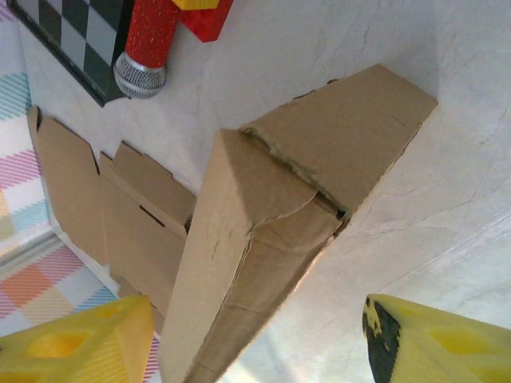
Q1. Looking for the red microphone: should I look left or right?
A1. left

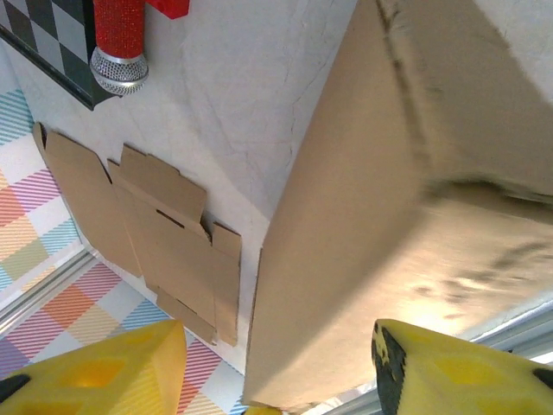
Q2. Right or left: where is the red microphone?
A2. left

